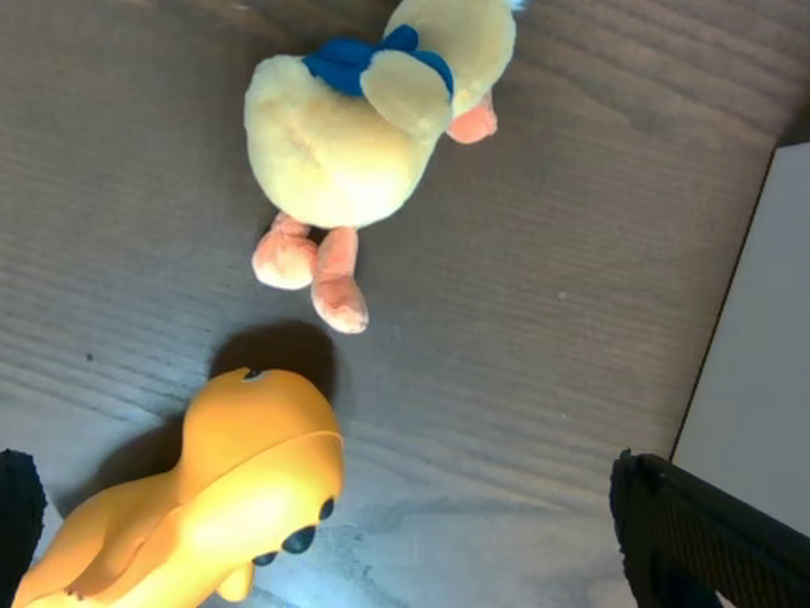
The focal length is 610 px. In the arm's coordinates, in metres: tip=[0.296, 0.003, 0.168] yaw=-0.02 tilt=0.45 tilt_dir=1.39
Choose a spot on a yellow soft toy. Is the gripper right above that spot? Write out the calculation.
Yellow soft toy: pixel (356, 106)
Going straight down, the gripper lands at: (287, 340)
Error right in the picture ≈ 0.020 m
Error up in the picture ≈ 0.087 m
Picture right, in the arm's axes = (cos(yaw), sin(yaw)) = (cos(-0.02), sin(-0.02)) = (1.000, -0.020)
Picture up, in the arm's axes = (-sin(yaw), cos(yaw)) = (0.020, 1.000)
Move = error right * picture right + error up * picture up = 0.020 * (1.000, -0.020) + 0.087 * (0.020, 1.000) = (0.022, 0.087) m
Goal = tip + move = (0.296, 0.003) + (0.022, 0.087) = (0.318, 0.090) m
Length of the move = sqrt(0.022^2 + 0.087^2) = 0.090 m
Lined up (within 0.02 m)? 0.090 >= 0.02, so no
